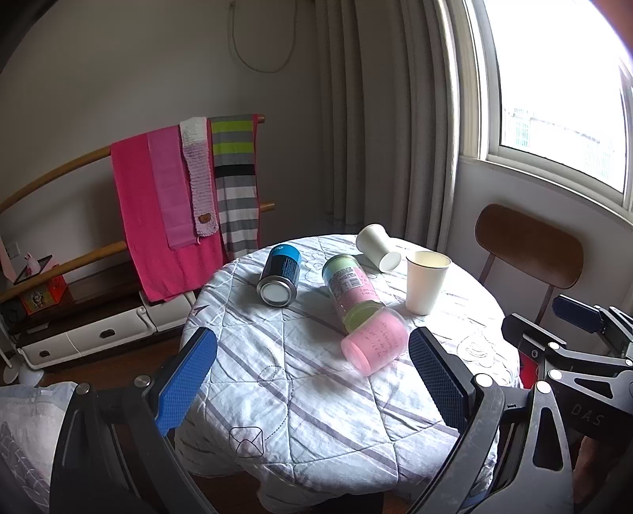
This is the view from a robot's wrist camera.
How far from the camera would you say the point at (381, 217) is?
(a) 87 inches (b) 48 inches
b
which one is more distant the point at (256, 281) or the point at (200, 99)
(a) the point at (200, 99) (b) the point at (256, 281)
a
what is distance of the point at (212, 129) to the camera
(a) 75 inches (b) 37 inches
b
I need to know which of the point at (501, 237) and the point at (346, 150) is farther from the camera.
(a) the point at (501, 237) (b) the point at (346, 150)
b
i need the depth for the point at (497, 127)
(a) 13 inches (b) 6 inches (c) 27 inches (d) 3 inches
c
